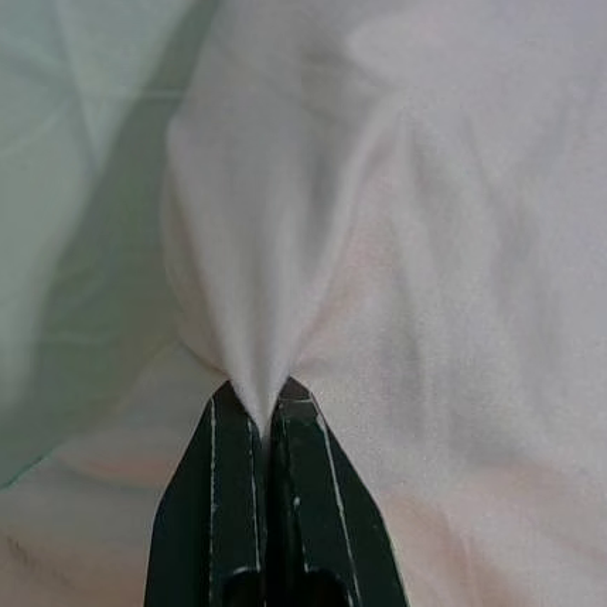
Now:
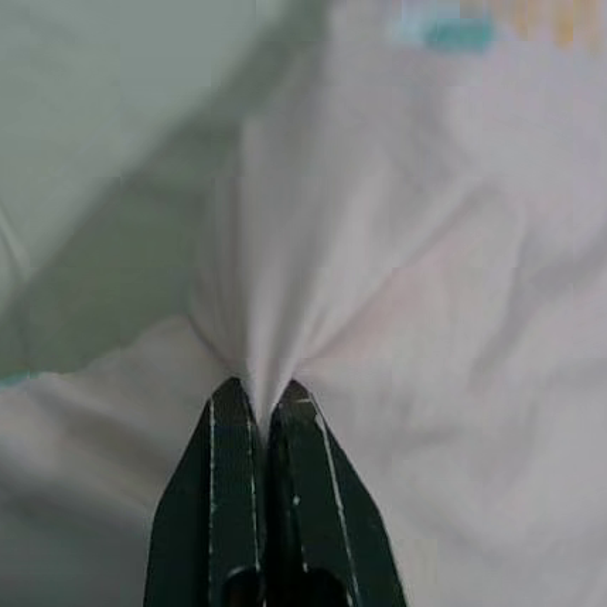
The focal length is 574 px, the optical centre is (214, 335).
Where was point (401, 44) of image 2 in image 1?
out of view
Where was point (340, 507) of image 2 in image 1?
on the gripper
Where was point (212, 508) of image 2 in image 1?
on the gripper
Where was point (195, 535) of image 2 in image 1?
on the gripper
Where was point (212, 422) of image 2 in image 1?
on the gripper
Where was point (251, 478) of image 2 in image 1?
on the gripper
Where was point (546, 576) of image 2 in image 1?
out of view
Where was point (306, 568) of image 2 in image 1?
on the gripper
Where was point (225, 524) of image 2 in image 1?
on the gripper
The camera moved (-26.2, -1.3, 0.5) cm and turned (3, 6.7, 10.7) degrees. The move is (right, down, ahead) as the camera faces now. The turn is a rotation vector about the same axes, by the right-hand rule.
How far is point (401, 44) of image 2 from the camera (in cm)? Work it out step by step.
In image 1: out of view, so can't triangulate
Estimated depth ≈ 15.5 cm
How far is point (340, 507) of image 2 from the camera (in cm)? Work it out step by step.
In image 1: it moves with the camera, so can't triangulate
Estimated depth ≈ 7.4 cm
